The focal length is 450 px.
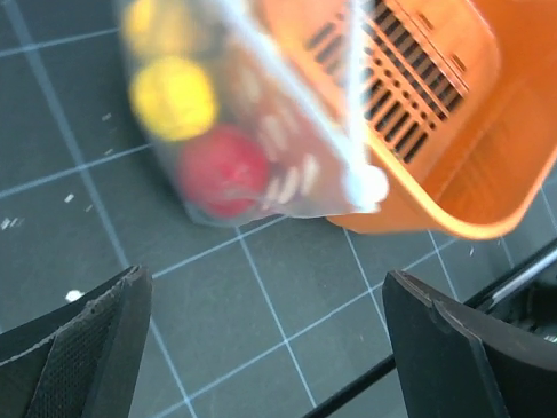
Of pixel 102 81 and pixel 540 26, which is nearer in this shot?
pixel 102 81

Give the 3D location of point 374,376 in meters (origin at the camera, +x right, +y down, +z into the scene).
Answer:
(0.099, 0.172, 0.457)

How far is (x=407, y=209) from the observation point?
0.321 m

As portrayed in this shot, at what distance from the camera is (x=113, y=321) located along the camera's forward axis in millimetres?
111

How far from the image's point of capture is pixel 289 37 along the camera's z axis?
0.277 m

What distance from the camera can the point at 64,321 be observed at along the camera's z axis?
100 mm

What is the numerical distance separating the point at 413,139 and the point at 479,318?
430 mm

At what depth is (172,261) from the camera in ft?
1.290

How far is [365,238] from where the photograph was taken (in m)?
0.478

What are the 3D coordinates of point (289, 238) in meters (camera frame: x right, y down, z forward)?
(0.011, 0.029, 0.443)

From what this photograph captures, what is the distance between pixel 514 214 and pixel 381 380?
0.735ft

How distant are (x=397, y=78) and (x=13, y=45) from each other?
0.376 meters

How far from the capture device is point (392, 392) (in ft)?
1.504

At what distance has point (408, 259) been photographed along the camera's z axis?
1.628 ft

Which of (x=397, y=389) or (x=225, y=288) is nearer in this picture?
(x=225, y=288)

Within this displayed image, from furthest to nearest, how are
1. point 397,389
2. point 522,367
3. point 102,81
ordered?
point 397,389 > point 102,81 > point 522,367

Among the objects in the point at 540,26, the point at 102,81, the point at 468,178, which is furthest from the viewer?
the point at 540,26

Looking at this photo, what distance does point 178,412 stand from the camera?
374 mm

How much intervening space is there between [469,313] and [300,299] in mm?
341

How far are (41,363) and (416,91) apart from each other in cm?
50.5

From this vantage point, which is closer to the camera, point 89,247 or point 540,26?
point 89,247

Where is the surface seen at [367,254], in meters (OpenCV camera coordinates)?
(0.095, 0.049, 0.475)

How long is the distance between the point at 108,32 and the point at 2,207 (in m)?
0.178
